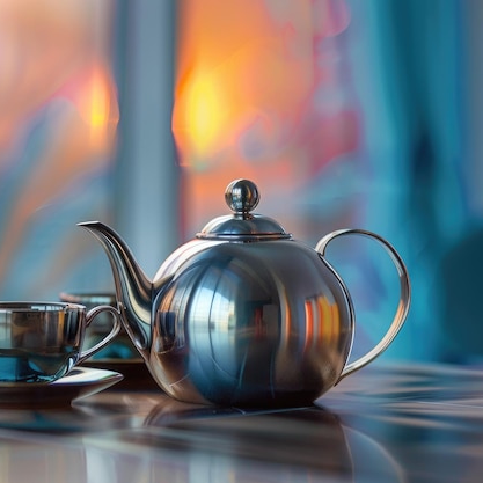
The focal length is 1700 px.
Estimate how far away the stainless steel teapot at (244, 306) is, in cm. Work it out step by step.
Edges: (115, 292), (411, 292)
Physical size ≈ 20.5 cm
Size in pixels = 411 - 115 = 296 px
Depth = focal length × physical size / size in pixels = 1700 × 20.5 / 296 = 117.7 cm
